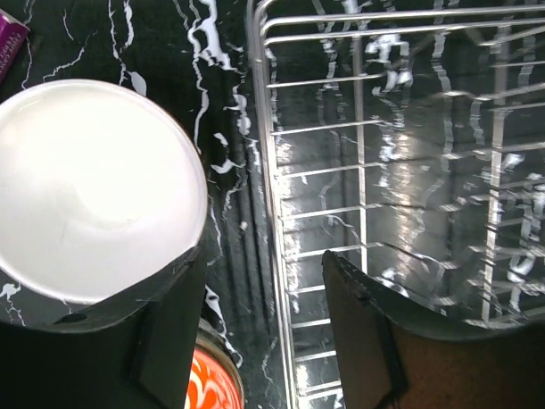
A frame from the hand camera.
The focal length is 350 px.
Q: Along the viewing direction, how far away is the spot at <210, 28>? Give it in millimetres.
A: 237 millimetres
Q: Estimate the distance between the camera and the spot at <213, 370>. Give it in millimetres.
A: 205 millimetres
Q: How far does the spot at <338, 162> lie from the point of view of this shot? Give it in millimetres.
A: 273 millimetres
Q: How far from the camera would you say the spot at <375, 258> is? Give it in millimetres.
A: 298 millimetres
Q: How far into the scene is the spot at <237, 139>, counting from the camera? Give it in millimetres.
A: 257 millimetres
